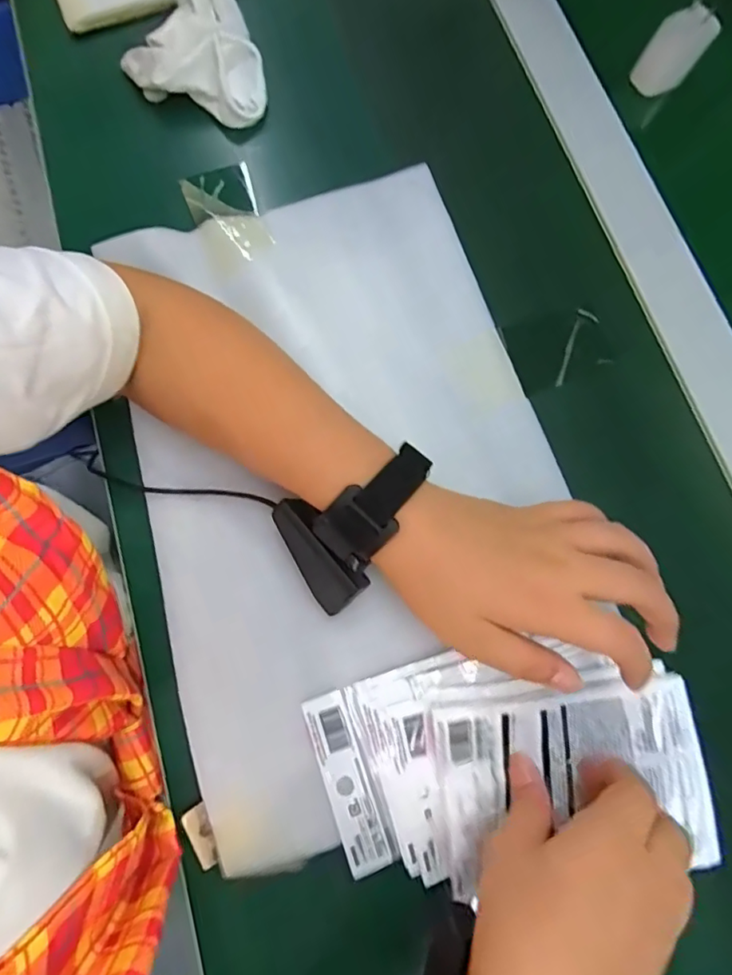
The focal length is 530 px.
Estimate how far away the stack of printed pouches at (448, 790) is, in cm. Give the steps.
Edges: (326, 795), (700, 740)
True size: about 21.4 cm
Size in pixels = sqrt((700 - 326)^2 + (795 - 740)^2) = 378 px
Distance from the camera = focal length * true size / size in pixels = 530 * 21.4 / 378 = 30.0 cm
